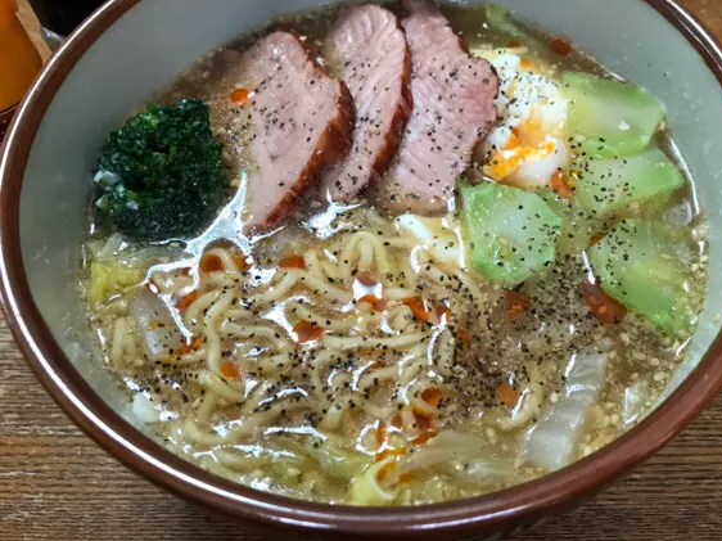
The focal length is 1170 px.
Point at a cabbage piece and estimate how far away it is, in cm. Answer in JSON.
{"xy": [567, 414], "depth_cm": 28.4}
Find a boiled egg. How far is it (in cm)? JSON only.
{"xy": [524, 122], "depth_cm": 33.0}
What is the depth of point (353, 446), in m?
0.279
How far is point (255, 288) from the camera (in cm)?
30.2
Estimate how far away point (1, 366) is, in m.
0.309
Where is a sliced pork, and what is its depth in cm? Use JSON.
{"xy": [437, 113], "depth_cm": 33.1}
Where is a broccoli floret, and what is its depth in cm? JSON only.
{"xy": [161, 174], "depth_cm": 30.2}
